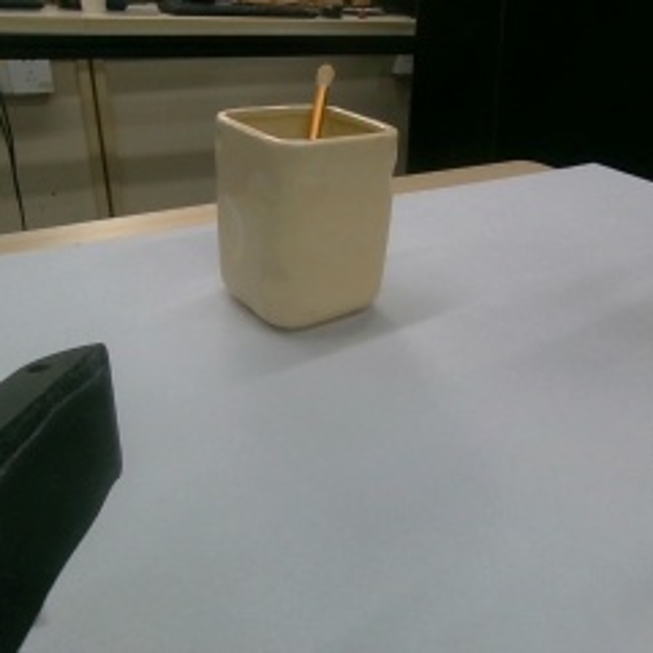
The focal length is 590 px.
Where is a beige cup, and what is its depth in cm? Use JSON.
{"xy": [303, 189], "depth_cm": 29.3}
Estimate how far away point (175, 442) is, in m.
0.259
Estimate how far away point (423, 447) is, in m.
0.265
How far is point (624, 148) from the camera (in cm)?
119.8
